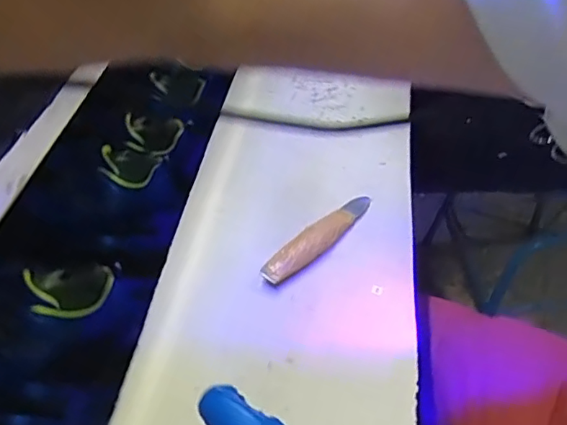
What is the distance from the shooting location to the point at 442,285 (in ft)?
5.164

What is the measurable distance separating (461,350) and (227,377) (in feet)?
1.085

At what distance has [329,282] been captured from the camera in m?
0.571

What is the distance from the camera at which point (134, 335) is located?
23.22 inches

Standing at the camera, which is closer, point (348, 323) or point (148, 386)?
point (148, 386)

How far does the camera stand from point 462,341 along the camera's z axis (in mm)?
690

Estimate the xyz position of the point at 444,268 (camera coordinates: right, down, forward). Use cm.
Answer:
(46.1, 16.0, 157.4)

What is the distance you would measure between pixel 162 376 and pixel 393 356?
0.692ft

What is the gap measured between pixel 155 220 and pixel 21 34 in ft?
1.646

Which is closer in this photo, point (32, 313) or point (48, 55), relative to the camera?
point (48, 55)

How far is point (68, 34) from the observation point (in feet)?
0.756

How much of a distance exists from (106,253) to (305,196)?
252 mm

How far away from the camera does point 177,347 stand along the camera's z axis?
1.716 ft

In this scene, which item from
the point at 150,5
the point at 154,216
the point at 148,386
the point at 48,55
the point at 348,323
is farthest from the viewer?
the point at 154,216

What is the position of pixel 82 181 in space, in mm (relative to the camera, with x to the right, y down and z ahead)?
(-243, -36, 699)

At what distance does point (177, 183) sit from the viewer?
0.730 metres

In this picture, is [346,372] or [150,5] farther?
[346,372]

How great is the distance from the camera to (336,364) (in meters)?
0.512

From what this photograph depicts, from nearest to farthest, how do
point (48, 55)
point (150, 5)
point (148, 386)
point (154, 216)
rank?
point (150, 5)
point (48, 55)
point (148, 386)
point (154, 216)

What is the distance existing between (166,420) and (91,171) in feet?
1.155

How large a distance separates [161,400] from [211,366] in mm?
52

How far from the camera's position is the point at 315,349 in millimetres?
520

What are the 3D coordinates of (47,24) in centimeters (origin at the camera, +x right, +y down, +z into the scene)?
(-9.0, -7.2, 22.6)
